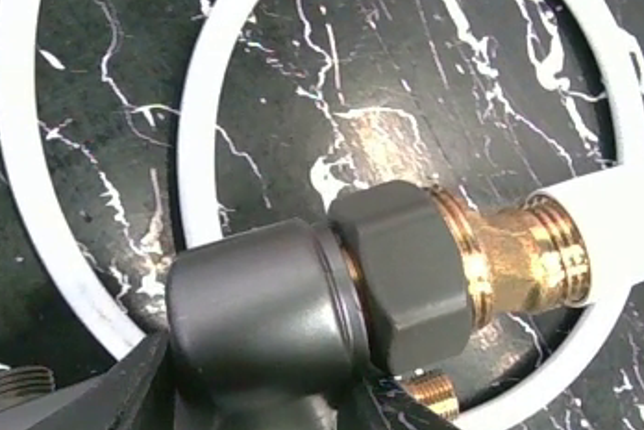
Input: The grey nut: how wide? Answer in a sentence.
Output: It measures about 0.6 inches.
Input: The grey nut — real length? Answer in a sentence.
Output: It's about 1.1 inches long.
